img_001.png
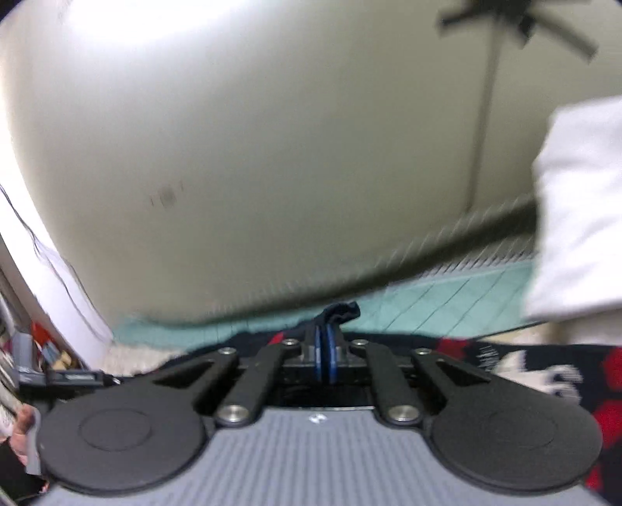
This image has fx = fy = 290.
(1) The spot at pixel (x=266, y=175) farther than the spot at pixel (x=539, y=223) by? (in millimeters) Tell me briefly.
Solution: The gap is 100 mm.
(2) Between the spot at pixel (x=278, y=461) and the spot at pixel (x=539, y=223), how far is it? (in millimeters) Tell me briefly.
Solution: Best guess: 312 mm.
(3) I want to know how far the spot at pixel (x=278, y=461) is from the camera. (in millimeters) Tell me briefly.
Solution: About 43 mm from the camera.
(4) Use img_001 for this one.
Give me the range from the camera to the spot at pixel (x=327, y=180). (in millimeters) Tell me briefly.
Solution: Close to 320 mm.
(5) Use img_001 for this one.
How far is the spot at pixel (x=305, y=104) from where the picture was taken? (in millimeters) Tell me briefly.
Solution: The camera is 276 mm from the spot at pixel (x=305, y=104).
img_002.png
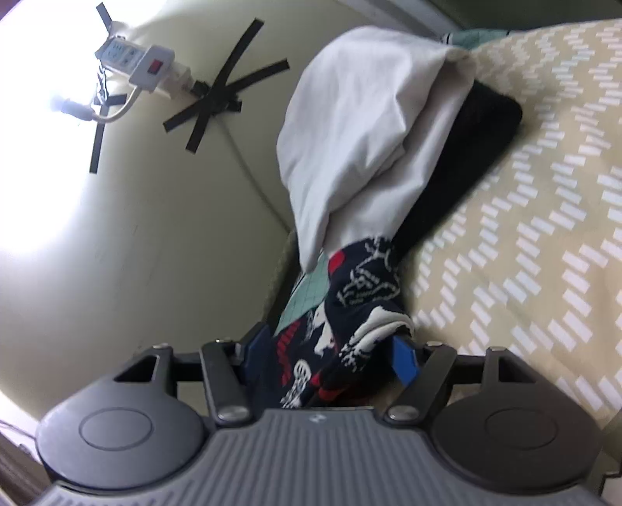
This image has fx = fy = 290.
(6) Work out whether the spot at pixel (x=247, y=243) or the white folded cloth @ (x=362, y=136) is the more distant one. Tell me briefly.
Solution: The spot at pixel (x=247, y=243) sits farther back.
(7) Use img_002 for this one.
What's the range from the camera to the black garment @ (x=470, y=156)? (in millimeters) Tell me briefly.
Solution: Close to 159 mm.
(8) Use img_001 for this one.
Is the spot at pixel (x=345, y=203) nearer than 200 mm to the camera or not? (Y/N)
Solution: N
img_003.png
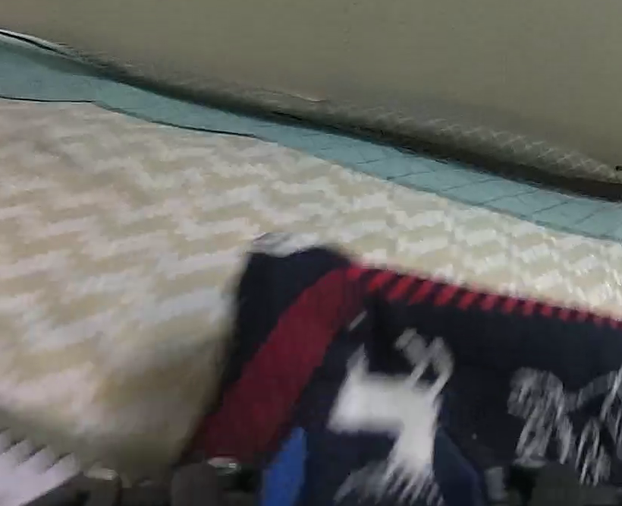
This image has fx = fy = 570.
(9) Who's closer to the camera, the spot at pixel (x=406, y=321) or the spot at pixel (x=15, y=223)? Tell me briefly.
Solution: That's the spot at pixel (x=406, y=321).
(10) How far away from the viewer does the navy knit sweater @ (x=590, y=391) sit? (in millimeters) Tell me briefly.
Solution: Maybe 200 mm.
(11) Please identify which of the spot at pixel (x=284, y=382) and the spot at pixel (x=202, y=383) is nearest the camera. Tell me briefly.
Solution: The spot at pixel (x=284, y=382) is closer.
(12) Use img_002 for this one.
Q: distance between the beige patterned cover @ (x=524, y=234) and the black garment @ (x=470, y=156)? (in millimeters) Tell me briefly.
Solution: The distance is about 62 mm.
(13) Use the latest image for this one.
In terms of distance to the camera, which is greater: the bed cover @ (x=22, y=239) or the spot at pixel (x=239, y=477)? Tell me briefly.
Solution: The bed cover @ (x=22, y=239) is the more distant one.
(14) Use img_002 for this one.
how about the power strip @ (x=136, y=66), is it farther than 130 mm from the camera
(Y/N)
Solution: Y
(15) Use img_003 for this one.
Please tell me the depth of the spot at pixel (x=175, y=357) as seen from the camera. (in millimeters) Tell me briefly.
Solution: Estimated at 232 mm.
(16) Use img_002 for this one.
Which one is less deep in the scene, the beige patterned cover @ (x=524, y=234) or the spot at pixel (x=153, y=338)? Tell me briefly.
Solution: The beige patterned cover @ (x=524, y=234) is closest.
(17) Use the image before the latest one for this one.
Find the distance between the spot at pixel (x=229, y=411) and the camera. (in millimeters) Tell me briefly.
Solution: The spot at pixel (x=229, y=411) sits about 56 mm away.
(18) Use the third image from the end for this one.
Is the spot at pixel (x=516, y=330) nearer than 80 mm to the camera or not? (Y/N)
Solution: N
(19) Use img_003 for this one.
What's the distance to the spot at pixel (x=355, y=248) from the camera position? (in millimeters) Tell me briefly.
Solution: That's 322 mm.
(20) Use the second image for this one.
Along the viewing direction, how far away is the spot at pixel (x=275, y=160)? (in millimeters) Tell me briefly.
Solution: 395 mm, roughly.
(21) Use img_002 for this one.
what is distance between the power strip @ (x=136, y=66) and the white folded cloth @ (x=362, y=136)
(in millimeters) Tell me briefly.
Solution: Just about 316 mm.
